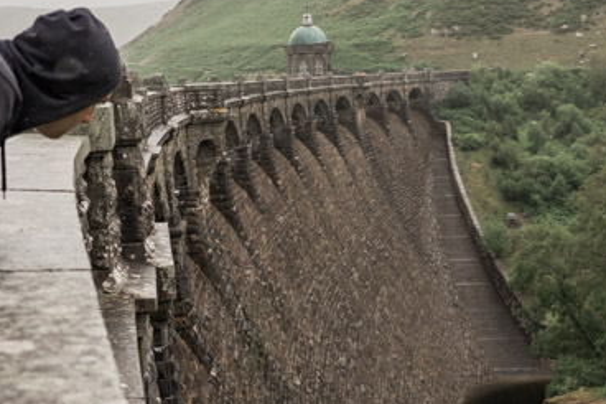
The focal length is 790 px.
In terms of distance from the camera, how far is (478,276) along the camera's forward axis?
4361cm

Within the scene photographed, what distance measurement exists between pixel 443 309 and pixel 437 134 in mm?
19854

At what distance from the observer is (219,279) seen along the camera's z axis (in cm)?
1749

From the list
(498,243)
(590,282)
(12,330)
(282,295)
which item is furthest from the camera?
(498,243)

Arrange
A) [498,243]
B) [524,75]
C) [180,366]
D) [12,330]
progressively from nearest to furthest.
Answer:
[12,330] → [180,366] → [498,243] → [524,75]

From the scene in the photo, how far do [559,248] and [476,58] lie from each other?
138ft

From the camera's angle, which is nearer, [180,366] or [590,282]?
[180,366]

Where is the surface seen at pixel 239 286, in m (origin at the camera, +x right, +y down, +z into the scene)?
(-1.47, 1.98, 19.08)

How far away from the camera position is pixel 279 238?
2376 centimetres

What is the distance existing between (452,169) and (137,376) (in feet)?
153

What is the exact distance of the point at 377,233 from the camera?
34.5 m

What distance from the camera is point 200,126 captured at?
65.1 ft

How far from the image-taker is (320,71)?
58.0 metres

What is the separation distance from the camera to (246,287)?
19481mm

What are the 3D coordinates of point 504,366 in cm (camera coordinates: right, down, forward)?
(998, 815, 3859)

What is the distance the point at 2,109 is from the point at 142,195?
4.50 metres

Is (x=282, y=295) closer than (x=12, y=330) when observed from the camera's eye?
No

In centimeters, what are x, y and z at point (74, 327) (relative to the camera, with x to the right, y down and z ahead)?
(-74, 41, 270)

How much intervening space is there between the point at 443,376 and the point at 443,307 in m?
5.31

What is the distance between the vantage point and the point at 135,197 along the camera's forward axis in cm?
749

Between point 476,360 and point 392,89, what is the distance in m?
19.4

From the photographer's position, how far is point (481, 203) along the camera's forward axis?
48.2 m

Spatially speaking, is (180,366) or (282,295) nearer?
(180,366)
